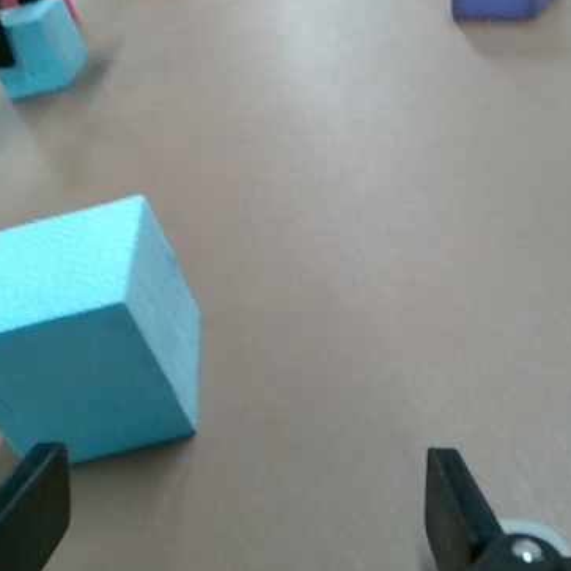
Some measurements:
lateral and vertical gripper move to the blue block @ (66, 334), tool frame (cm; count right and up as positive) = (-5.5, 3.0)
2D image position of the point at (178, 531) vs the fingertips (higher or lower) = lower
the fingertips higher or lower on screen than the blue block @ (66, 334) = lower
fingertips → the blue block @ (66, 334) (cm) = 6.5
